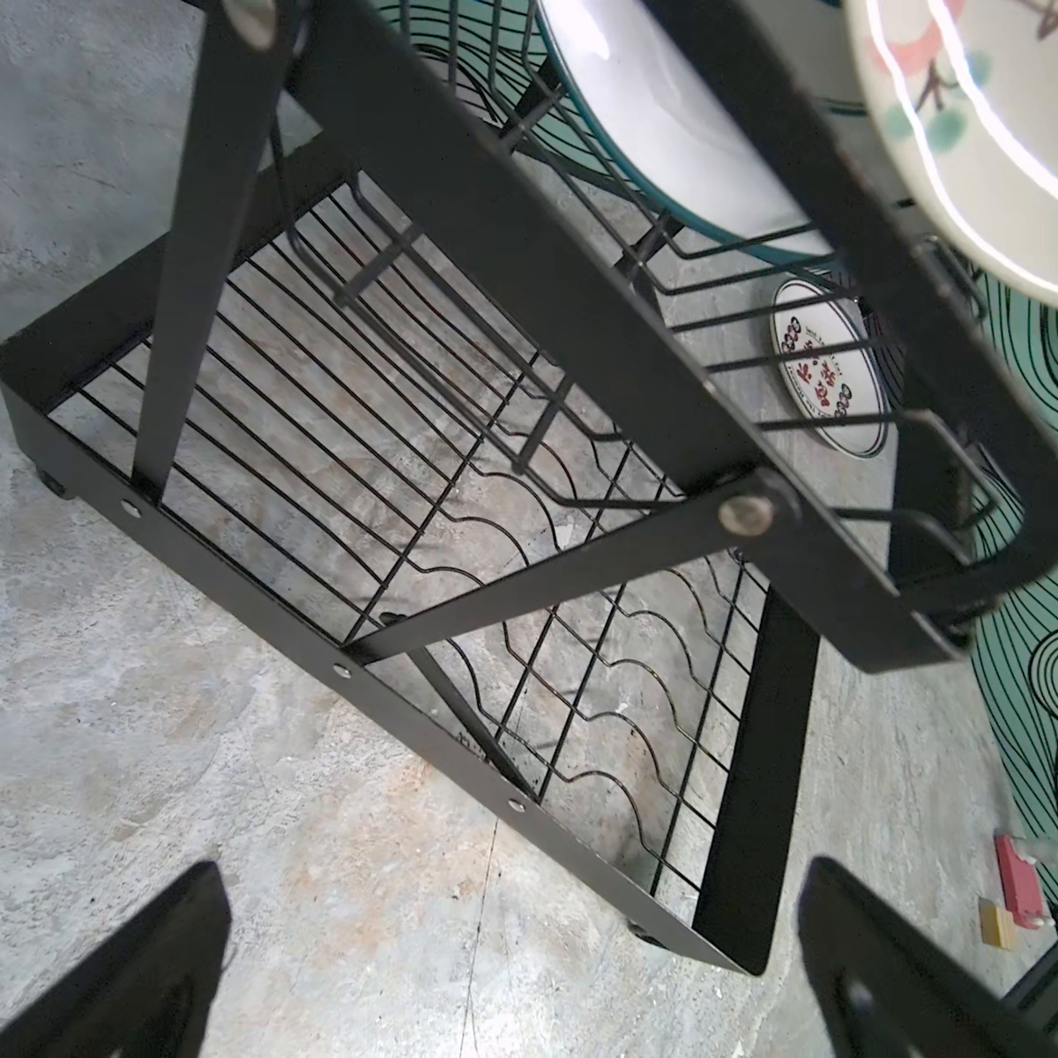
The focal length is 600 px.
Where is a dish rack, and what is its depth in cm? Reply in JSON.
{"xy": [416, 398], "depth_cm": 35.7}
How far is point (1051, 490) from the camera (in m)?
0.082
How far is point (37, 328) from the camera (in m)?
0.202
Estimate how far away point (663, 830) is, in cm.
37.4
